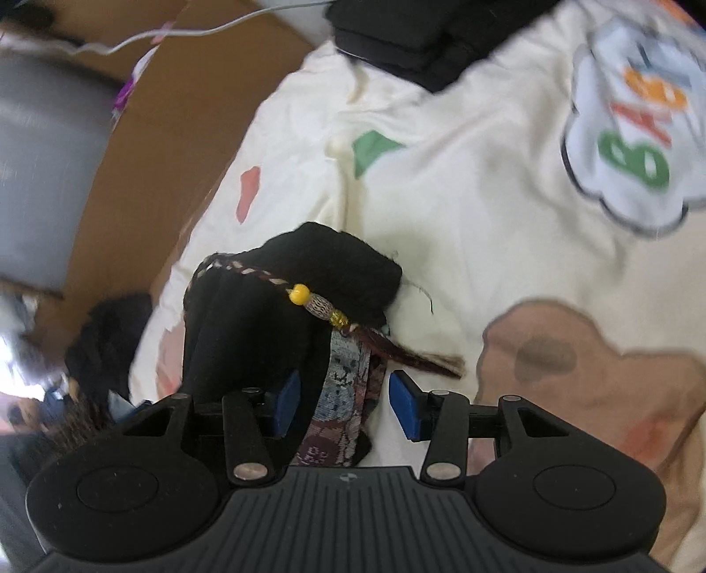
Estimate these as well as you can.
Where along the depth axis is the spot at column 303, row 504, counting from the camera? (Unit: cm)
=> 4.8 centimeters
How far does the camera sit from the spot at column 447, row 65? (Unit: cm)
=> 20.9 centimeters
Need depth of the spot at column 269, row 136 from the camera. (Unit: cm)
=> 38.5 centimeters
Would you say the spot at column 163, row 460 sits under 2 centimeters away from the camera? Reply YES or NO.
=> NO
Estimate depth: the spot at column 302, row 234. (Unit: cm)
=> 19.9 centimeters
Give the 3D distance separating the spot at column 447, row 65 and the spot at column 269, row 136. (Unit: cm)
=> 25.5 centimeters
